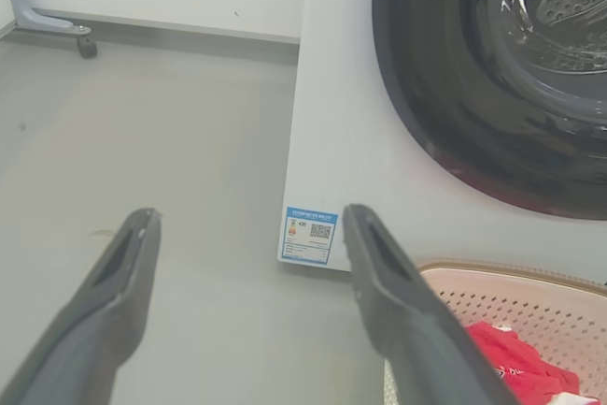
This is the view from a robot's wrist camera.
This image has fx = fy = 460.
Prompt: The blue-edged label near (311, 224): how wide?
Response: 70 mm

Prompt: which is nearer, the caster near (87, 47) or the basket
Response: The basket

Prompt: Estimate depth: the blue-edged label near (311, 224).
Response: 632 mm

